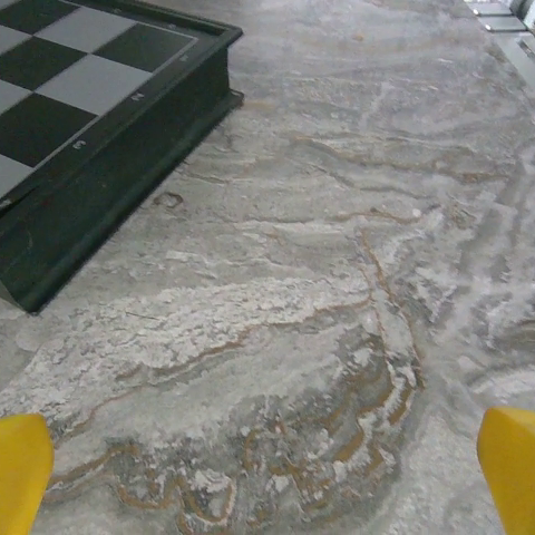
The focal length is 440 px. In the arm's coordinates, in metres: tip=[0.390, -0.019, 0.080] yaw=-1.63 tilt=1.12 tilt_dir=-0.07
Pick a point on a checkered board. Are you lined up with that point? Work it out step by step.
Checkered board: pixel (20, 88)
Spot straight below the gripper: (262, 495)
Offset right in the image: about -0.112 m
Offset up in the image: about 0.165 m
Image right, in the arm's axes = (cos(yaw), sin(yaw)) = (cos(-1.63), sin(-1.63)) = (-0.059, -0.998)
Image up, in the arm's axes = (-sin(yaw), cos(yaw)) = (0.998, -0.059)
Move = offset right * image right + offset up * image up = -0.112 * (-0.059, -0.998) + 0.165 * (0.998, -0.059) = (0.171, 0.102) m
Target = tip + move = (0.390, -0.019) + (0.171, 0.102) = (0.561, 0.083) m
Length of the move = sqrt(0.171^2 + 0.102^2) = 0.199 m
Lined up (within 0.02 m)? 0.199 >= 0.02, so no
